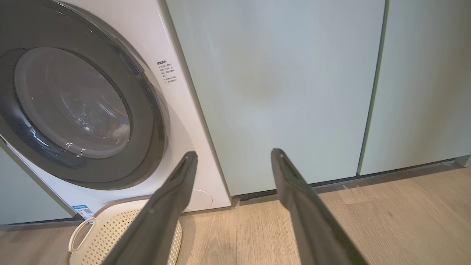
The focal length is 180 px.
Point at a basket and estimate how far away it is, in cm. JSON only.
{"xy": [110, 222], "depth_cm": 60.5}
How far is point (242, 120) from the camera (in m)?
0.452
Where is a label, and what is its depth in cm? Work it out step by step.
Location: (166, 68)
Opposite edges: (163, 60), (170, 82)
Size in pixels = √((170 − 163)² + (82 − 60)²) = 23 px
True size ≈ 4.7 cm
Distance = focal length × true size ÷ size in pixels = 180 × 4.7 ÷ 23 = 36.8 cm
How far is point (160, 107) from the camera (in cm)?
39.4
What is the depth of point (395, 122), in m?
0.470
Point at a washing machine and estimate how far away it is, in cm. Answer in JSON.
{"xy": [102, 123], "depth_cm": 46.8}
